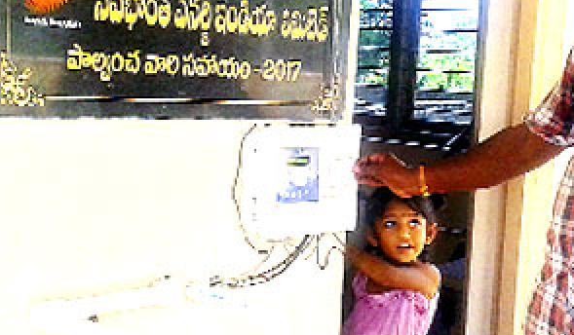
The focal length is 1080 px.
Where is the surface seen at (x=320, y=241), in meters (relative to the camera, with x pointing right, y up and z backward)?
(0.06, -0.14, -2.06)

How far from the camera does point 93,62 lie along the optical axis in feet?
5.41

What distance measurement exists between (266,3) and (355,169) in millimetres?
390

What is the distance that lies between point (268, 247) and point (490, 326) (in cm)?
113

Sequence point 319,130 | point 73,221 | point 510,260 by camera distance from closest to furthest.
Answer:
point 73,221 → point 319,130 → point 510,260

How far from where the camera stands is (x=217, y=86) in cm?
183

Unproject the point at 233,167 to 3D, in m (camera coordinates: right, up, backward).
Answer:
(-0.09, 0.00, -1.88)

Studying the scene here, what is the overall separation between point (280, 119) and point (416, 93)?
5.80 feet

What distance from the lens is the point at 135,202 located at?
1.74 metres

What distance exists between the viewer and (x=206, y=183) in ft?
6.03

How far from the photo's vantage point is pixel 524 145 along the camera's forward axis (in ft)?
6.81

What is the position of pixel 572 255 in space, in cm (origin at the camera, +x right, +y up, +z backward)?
(47, -15, -177)

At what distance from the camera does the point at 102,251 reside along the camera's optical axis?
1702 mm

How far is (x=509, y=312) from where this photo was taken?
2.80 m

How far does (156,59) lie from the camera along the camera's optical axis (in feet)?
5.70

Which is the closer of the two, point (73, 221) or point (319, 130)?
point (73, 221)

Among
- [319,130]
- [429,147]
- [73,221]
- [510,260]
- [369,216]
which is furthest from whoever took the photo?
[429,147]

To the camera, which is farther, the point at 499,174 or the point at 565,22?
the point at 565,22

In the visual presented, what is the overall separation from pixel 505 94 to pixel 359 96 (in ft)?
3.73

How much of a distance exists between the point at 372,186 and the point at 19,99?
90 centimetres

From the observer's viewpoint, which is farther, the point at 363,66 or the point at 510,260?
the point at 363,66

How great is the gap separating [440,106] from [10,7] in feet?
7.17

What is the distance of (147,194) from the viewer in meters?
1.75
